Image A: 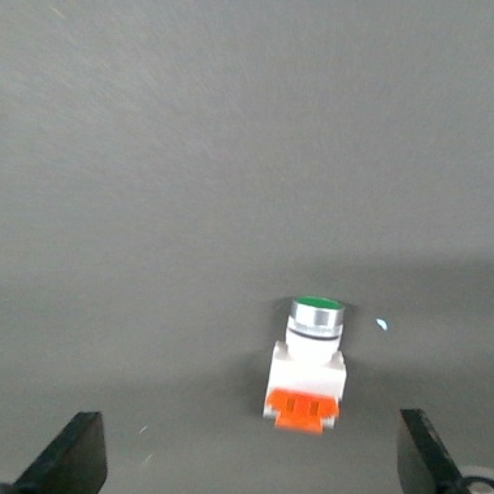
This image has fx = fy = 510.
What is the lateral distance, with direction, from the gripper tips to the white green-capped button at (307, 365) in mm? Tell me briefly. Looks like 21 millimeters to the right.
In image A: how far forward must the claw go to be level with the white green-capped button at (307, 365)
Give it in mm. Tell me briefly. 81 millimeters forward.
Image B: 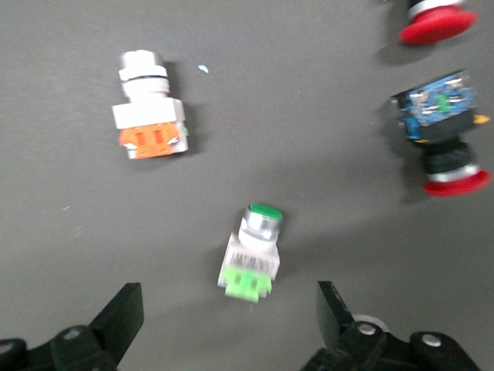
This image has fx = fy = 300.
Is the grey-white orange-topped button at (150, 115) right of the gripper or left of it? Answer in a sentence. It's left for the grey-white orange-topped button at (150, 115).
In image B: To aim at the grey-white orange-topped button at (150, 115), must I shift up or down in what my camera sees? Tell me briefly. Up in the wrist-cam view.
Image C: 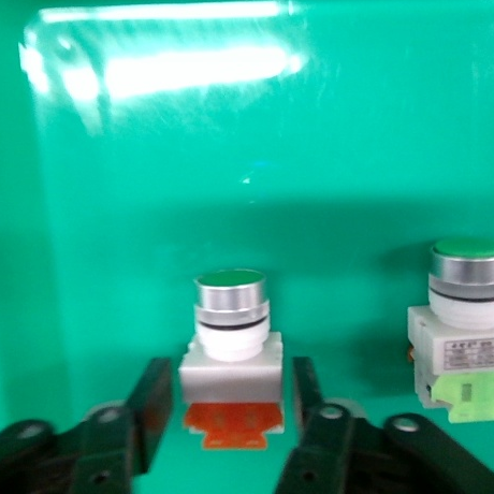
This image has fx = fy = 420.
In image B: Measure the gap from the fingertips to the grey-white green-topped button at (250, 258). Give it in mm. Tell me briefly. 44 millimeters in a straight line.
